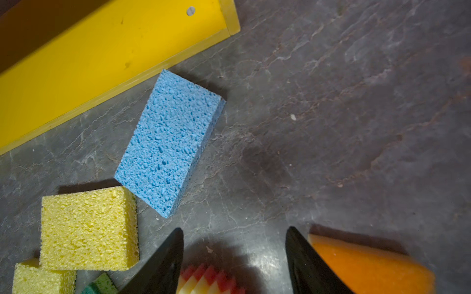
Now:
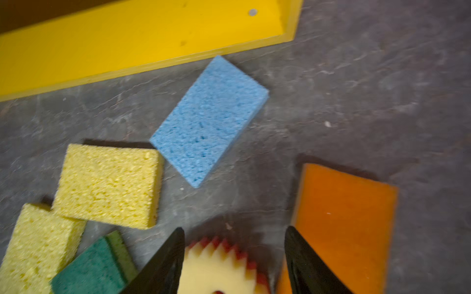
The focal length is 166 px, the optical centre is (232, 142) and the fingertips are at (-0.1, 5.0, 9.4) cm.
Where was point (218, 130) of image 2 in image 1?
[177, 151]
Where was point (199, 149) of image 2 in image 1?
[163, 177]
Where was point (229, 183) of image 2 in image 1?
[202, 204]
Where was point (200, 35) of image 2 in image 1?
[143, 51]
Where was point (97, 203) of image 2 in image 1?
[77, 251]
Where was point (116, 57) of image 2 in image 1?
[68, 96]
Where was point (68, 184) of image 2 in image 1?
[49, 238]
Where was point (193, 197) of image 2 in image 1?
[169, 226]
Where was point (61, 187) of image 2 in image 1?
[43, 241]
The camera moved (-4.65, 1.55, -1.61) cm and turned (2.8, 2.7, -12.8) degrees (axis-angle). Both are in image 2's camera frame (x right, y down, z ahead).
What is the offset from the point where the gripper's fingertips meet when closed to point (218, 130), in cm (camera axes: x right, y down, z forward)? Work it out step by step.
Match in image 1: (177, 151)
Lens distortion: small
With the camera's turn undone = (177, 151) rotated by (-2.8, -2.7, 12.8) degrees = (167, 146)
Parallax in x = 167 − 218 = -51 px
Pixels from centre = 167 − 232 = -65 px
Depth = (focal length × move right − pixels from centre × move ahead) / parallax = (166 × (-4.65) − (-65) × (-1.61)) / (-51) = (-771.9 − 104.65) / (-51) = -876.55 / (-51) = 17.2 cm
Right of the camera = (x − centre x) × depth / focal length = (218 − 232) × 17.2 / 166 = -1.5 cm
Down from the camera = (y − centre y) × depth / focal length = (130 − 142) × 17.2 / 166 = -1.2 cm
Offset = (right, down, depth) − fingertips = (-1.5, -1.2, 17.2) − (-0.1, 5.0, 9.4) = (-1.4, -6.2, 7.8) cm
If I closed now, would that point be between the fingertips? no
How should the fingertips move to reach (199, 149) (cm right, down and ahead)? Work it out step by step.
Match in image 1: (163, 177)
Lens distortion: small
With the camera's turn undone = (163, 177) rotated by (-2.8, -2.7, 12.8) degrees = (146, 169)
Parallax in x = 146 − 199 = -53 px
Pixels from centre = 146 − 232 = -86 px
Depth = (focal length × move right − pixels from centre × move ahead) / parallax = (166 × (-4.65) − (-86) × (-1.61)) / (-53) = (-771.9 − 138.46) / (-53) = -910.36 / (-53) = 17.2 cm
Right of the camera = (x − centre x) × depth / focal length = (199 − 232) × 17.2 / 166 = -3.4 cm
Down from the camera = (y − centre y) × depth / focal length = (149 − 142) × 17.2 / 166 = 0.7 cm
Offset = (right, down, depth) − fingertips = (-3.4, 0.7, 17.2) − (-0.1, 5.0, 9.4) = (-3.3, -4.3, 7.8) cm
If I closed now, would that point be between the fingertips? no
